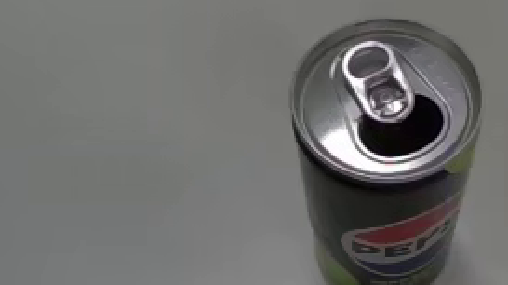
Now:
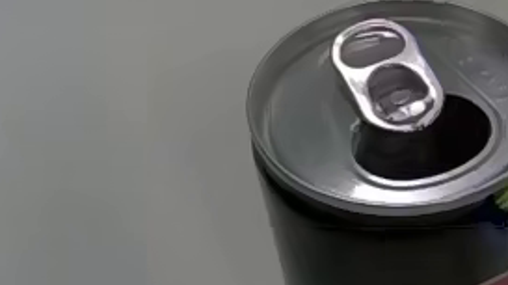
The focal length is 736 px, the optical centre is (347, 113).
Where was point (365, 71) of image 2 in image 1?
[365, 79]
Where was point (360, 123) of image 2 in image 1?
[361, 115]
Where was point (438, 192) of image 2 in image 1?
[410, 165]
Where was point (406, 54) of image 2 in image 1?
[390, 67]
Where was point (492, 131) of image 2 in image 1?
[444, 122]
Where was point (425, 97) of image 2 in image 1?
[402, 98]
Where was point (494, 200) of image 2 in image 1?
[445, 170]
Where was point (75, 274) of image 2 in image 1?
[131, 174]
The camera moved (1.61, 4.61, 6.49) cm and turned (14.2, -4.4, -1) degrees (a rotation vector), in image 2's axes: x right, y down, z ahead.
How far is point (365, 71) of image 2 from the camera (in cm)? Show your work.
In image 1: (365, 79)
Lens distortion: small
Corrected for the turn = (365, 79) rotated by (-14.2, 4.4, 1) degrees = (422, 265)
Disparity in y = 265 - 71 = 194 px
Pixels from centre = 265 - 113 = 152 px
Depth = (focal length * move down - pixels from centre * move ahead) / disparity = (736 * 4.61 - 152 * 6.49) / 194 = (3392.96 - 986.48) / 194 = 2406.48 / 194 = 12.4 cm
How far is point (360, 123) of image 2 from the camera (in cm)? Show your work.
In image 1: (361, 115)
Lens distortion: small
Corrected for the turn = (361, 115) rotated by (-14.2, 4.4, 1) degrees = (418, 303)
Disparity in y = 303 - 123 = 180 px
Pixels from centre = 303 - 113 = 190 px
Depth = (focal length * move down - pixels from centre * move ahead) / disparity = (736 * 4.61 - 190 * 6.49) / 180 = (3392.96 - 1233.1) / 180 = 2159.86 / 180 = 12.0 cm
